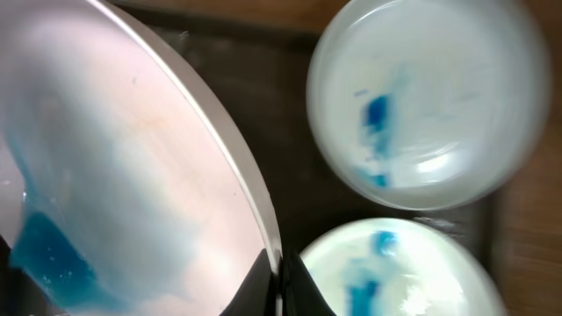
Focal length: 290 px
> How far is the spot at pixel 92,300 from where the picture was taken?
15.5 cm.
> The spot at pixel 414,15 vs the spot at pixel 551,97: is the first one farther from the camera? Write 1 for yes and 0 for no.
0
> How far is the spot at pixel 92,300 located from the spot at pixel 414,15?
29.8 cm.
> Can you tell if the spot at pixel 98,26 is closer to the camera than the spot at pixel 436,140? Write 1 for yes and 0 for no.
1
> Depth estimate for the spot at pixel 36,74, please.
14.0 cm.
> For this image, determine the depth of the spot at pixel 457,152.
24.4 cm.
> So how far is the spot at pixel 457,152 from the spot at pixel 436,140?
2.1 cm.
